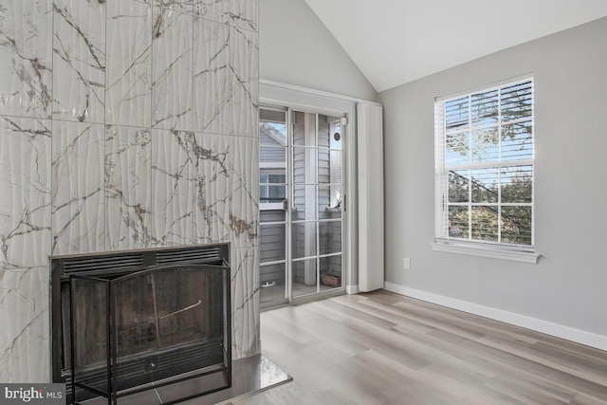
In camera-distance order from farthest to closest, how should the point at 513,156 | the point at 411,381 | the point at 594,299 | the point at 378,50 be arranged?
the point at 378,50 > the point at 513,156 > the point at 594,299 > the point at 411,381

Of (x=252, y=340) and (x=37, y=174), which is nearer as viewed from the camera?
(x=37, y=174)

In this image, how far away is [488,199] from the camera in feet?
11.4

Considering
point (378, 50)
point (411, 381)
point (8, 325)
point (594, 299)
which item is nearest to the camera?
point (8, 325)

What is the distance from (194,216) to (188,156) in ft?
1.31

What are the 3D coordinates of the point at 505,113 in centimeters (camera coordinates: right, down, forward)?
(184, -81, 334)

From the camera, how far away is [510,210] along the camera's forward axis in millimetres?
3312

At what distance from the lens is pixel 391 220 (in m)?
4.38

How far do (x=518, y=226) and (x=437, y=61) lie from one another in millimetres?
1809

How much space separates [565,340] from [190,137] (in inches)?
127

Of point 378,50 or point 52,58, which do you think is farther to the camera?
point 378,50

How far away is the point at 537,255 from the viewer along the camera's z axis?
10.0ft

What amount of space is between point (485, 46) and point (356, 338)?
285 centimetres

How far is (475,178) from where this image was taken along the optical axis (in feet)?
11.8

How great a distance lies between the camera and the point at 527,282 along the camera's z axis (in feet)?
10.3

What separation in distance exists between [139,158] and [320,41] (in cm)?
263

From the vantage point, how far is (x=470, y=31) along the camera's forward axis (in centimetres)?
330

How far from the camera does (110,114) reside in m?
2.12

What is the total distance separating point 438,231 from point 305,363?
7.06 feet

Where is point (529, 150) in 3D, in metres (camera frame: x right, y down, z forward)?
(1.96, -0.45, 3.17)

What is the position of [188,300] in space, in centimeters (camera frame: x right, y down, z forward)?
(-71, 60, 226)

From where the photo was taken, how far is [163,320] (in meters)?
2.19
